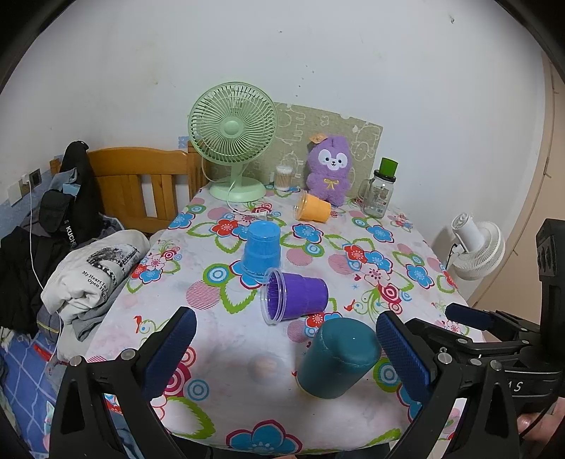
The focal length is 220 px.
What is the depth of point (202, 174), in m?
0.68
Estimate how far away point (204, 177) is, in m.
0.68
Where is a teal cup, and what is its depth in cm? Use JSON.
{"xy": [337, 358], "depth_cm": 16.0}
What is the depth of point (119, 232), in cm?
58.5
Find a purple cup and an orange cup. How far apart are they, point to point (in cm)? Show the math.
Purple cup: pixel (295, 296), depth ≈ 27.2 cm
Orange cup: pixel (313, 208), depth ≈ 52.3 cm
Gap in the image plane ≈ 16.4 cm
Depth gap = 52.3 - 27.2 = 25.1 cm
Straight-line distance = sqrt(gap in the image plane^2 + depth gap^2) = sqrt(16.4^2 + 25.1^2) = 30.0 cm
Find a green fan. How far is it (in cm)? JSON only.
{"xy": [232, 141], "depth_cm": 45.8}
